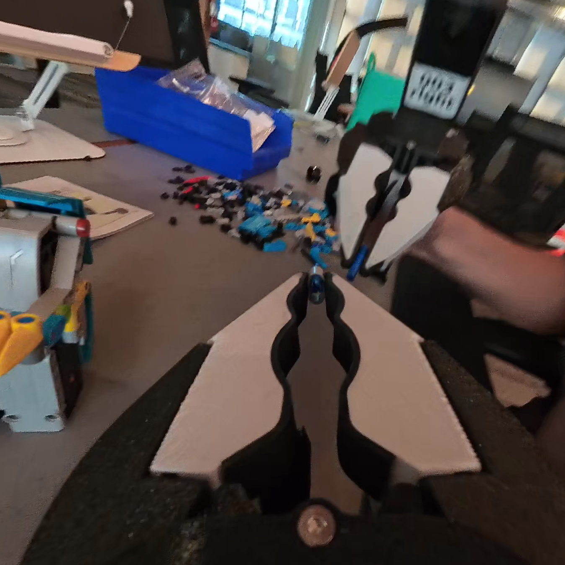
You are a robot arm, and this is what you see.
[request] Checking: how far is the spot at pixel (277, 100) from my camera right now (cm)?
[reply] 429.9 cm
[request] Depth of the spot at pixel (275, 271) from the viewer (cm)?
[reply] 39.0 cm
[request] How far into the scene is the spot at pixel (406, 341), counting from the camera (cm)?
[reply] 9.0 cm
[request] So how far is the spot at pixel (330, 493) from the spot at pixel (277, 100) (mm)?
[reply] 4713 mm
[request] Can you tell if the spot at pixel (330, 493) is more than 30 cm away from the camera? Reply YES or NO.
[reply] NO
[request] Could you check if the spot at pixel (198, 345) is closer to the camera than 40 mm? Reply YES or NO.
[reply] NO
